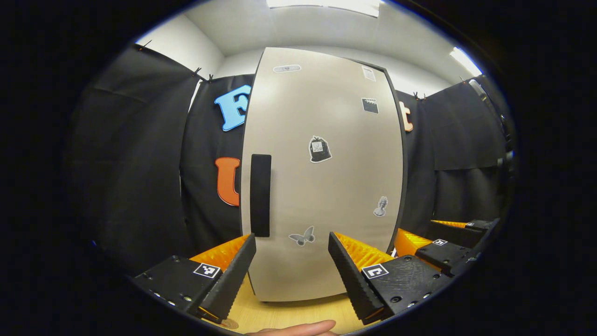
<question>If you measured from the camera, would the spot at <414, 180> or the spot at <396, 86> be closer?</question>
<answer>The spot at <414, 180></answer>
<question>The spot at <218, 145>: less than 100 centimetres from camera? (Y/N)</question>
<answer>Y</answer>
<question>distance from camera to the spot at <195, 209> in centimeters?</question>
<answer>Around 77.8 centimetres</answer>
